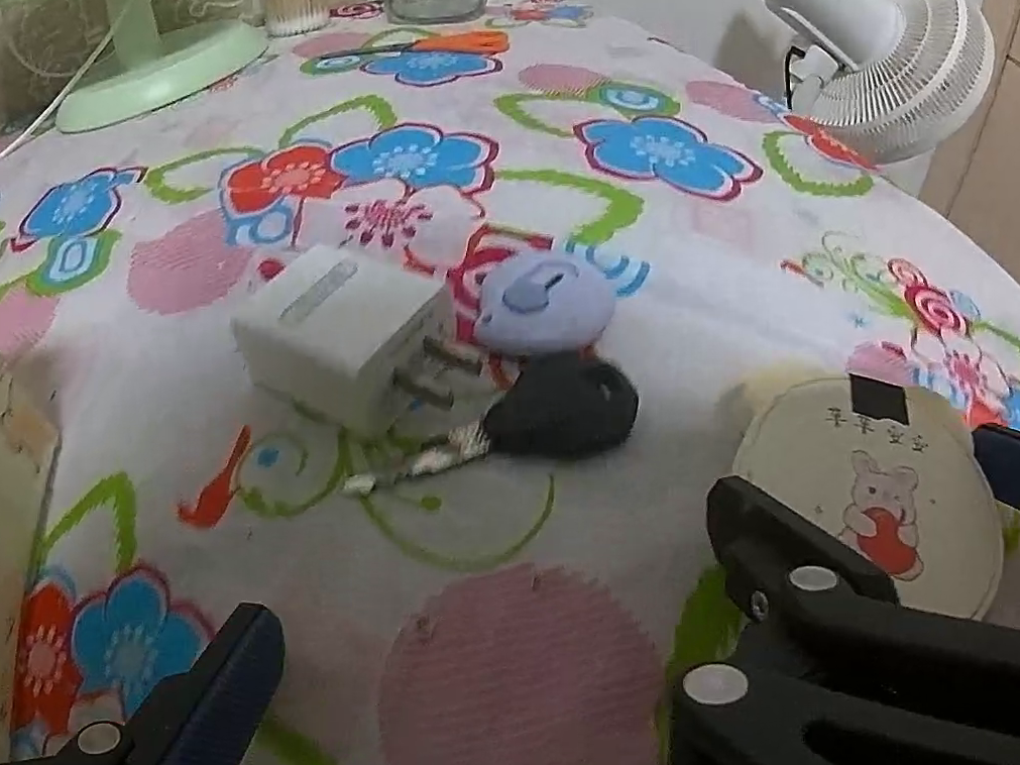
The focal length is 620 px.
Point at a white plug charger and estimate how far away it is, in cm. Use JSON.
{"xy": [348, 335], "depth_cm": 14.0}
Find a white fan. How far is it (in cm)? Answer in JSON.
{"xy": [892, 67], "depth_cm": 47.6}
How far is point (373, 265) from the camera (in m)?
0.156
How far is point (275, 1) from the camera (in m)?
0.378
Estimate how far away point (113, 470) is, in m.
0.145
